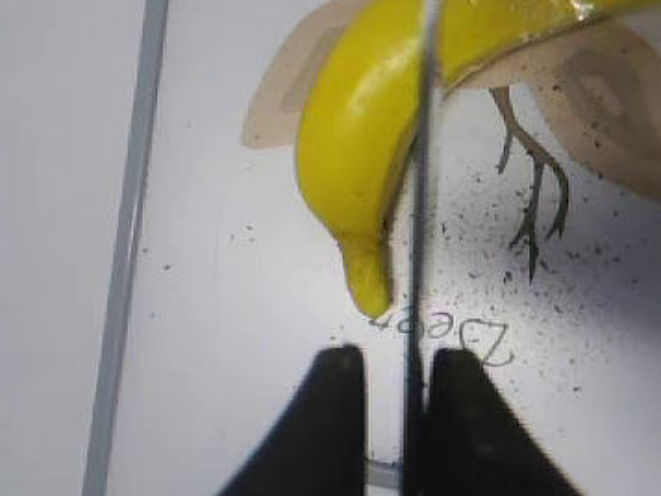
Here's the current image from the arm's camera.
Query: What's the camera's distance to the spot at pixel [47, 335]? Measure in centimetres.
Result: The depth is 32.4 centimetres.
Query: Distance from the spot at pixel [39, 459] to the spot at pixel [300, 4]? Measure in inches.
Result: About 7.1 inches.
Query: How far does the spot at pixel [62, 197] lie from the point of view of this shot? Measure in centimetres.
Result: The spot at pixel [62, 197] sits about 31.7 centimetres away.
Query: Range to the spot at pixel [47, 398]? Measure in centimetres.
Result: Around 32.7 centimetres.
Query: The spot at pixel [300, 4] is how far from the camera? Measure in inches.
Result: I'd say 11.2 inches.
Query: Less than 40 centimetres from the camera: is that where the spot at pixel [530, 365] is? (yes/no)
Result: yes
